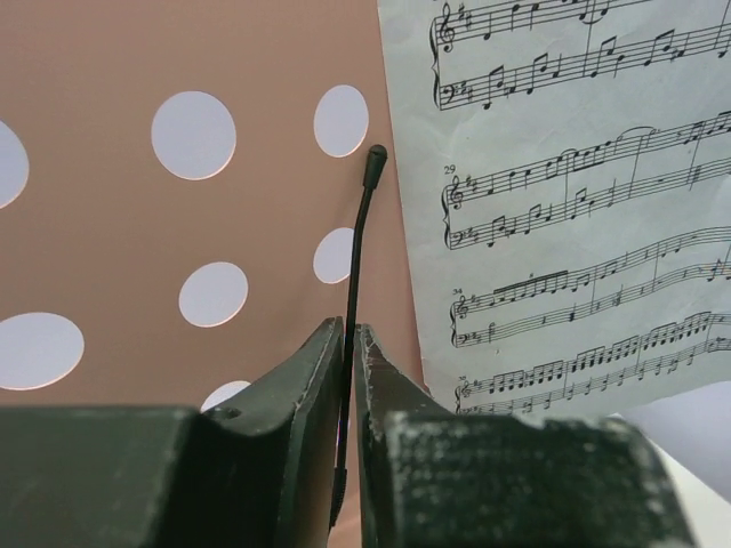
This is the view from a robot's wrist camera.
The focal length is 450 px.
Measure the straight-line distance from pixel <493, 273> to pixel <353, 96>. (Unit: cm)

roughly 9.9 cm

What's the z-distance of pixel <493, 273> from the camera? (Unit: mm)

I'd estimate 194 mm.

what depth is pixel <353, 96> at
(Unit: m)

Close to 0.133 m.

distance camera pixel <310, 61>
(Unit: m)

Roughly 0.121 m.

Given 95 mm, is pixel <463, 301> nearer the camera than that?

No.

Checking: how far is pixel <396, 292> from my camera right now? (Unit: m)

It's roughly 0.183 m from the lens.

